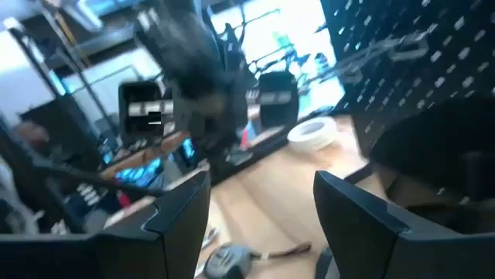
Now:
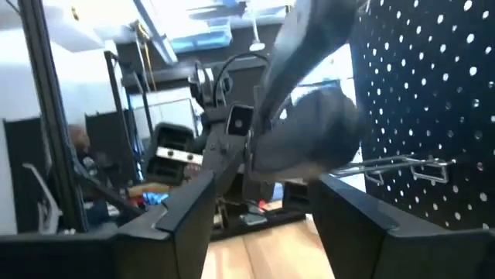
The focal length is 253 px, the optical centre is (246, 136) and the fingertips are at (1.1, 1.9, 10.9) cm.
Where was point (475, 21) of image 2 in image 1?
out of view
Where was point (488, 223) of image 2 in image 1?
[471, 75]
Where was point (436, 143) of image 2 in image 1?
[411, 19]
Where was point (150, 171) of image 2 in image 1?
[129, 130]
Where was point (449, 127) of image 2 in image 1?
out of view
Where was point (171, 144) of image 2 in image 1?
[140, 99]
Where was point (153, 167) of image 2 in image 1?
[131, 125]
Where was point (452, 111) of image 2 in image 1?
out of view
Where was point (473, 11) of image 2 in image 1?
out of view
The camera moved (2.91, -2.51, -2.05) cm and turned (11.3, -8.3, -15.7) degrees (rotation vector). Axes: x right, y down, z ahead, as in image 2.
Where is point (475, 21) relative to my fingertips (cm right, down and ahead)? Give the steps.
In image 1: out of view, so can't triangulate
Estimated depth ≈ 22.0 cm
Right of the camera ≈ 20.2 cm
Down from the camera ≈ -10.1 cm
From the fingertips = (right, down, depth) − fingertips = (20.2, -10.1, 22.0) − (1.1, 1.9, 10.9) = (19.1, -12.0, 11.1) cm
Between the fingers? no
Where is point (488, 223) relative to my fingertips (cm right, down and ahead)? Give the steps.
In image 1: (471, 75)
Lens distortion: small
Without the rotation = (471, 75) rotated by (-11.3, 8.3, 15.7) degrees = (548, 198)
Disparity in x = 548 − 488 = 60 px
Pixels from centre = 548 − 246 = 302 px
Depth = (focal length × move right − pixels from centre × move ahead) / disparity = (253 × 2.91 − 302 × (-2.05)) / 60 = (736.23 − (-619.1)) / 60 = 1355.33 / 60 = 22.6 cm
Right of the camera ≈ 21.9 cm
Down from the camera ≈ 7.9 cm
From the fingertips = (right, down, depth) − fingertips = (21.9, 7.9, 22.6) − (1.1, 1.9, 10.9) = (20.8, 6.0, 11.7) cm
Between the fingers? no
